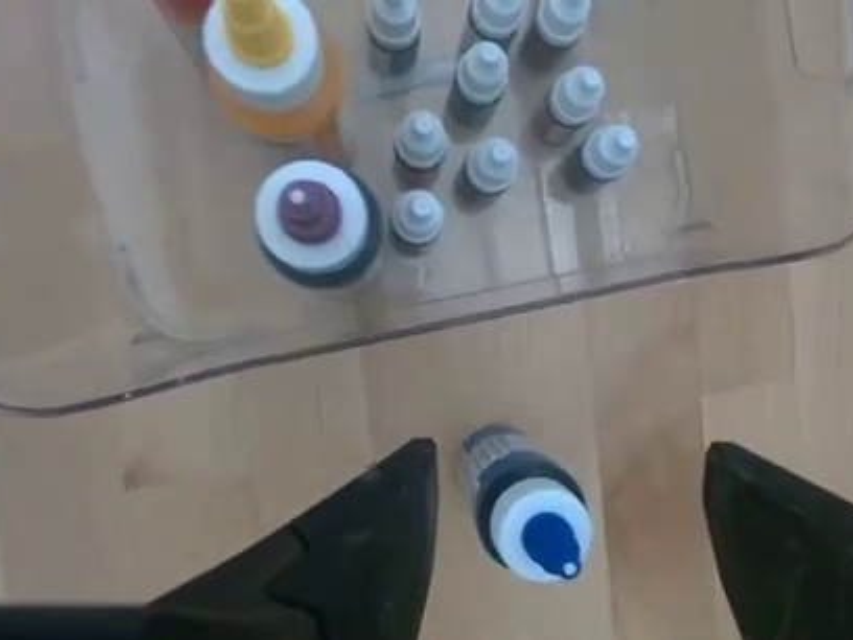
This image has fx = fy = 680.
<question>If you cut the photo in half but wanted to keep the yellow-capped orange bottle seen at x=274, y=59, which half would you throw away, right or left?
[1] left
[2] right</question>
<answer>2</answer>
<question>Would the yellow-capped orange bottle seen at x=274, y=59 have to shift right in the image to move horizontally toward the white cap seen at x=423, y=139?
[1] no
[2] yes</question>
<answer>2</answer>
